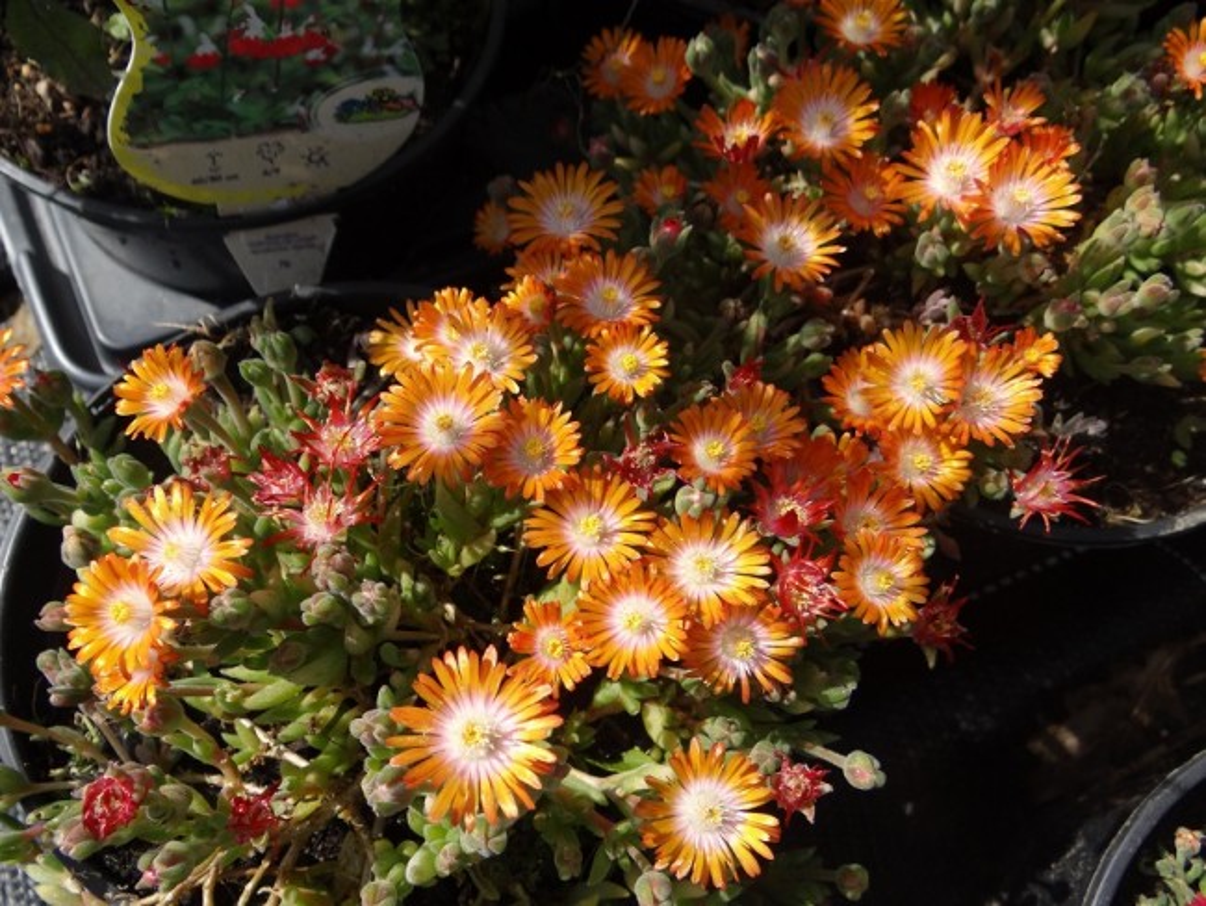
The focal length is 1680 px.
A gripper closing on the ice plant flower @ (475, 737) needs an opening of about 3.6 cm.
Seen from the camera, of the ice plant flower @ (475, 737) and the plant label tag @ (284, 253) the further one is the plant label tag.
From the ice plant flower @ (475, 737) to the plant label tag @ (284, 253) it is 18.5 cm.
